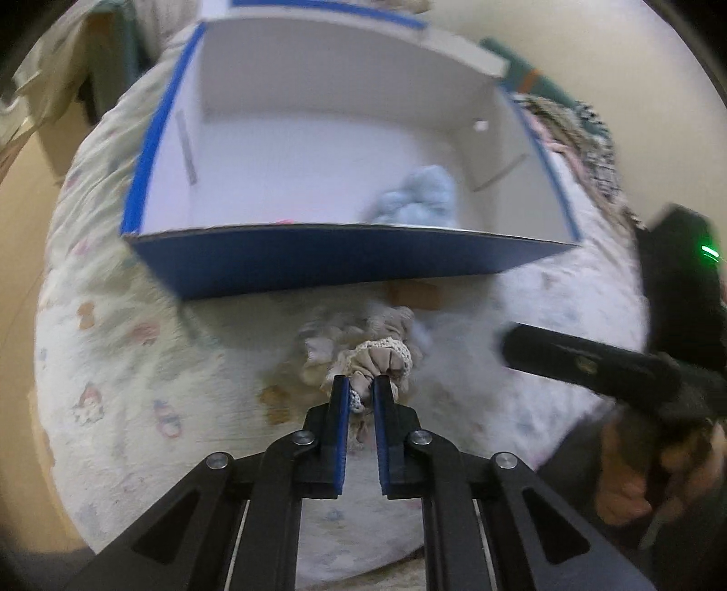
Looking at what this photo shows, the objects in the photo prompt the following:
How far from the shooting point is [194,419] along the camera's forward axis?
0.506 ft

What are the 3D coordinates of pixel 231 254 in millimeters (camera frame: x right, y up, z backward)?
(-61, 26, -121)

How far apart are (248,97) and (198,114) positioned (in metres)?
0.063

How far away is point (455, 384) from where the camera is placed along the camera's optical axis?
0.755 ft

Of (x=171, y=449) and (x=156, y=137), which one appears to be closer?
(x=156, y=137)

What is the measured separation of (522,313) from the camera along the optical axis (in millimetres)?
295

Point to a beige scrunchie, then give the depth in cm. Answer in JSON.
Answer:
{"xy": [379, 358], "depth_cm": 12.5}

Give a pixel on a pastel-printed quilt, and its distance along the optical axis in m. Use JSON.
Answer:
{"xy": [136, 363], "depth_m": 0.152}

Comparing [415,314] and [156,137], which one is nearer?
[156,137]

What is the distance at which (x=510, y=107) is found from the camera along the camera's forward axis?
0.747 feet

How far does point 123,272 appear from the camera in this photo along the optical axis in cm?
16.4

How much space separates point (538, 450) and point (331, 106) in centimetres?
45.7

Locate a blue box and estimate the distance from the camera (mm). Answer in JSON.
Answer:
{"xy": [317, 268], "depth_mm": 171}

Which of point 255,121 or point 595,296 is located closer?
point 255,121

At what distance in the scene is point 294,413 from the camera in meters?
0.181

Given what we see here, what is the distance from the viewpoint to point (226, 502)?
0.054 metres

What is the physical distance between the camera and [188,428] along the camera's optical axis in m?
0.150

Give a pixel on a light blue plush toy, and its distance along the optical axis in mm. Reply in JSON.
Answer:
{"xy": [418, 195], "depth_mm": 230}

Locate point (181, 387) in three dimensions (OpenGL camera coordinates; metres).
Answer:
(-0.124, -0.054, -0.159)

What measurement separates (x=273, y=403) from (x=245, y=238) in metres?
0.119

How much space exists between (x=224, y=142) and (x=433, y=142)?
10.20 inches
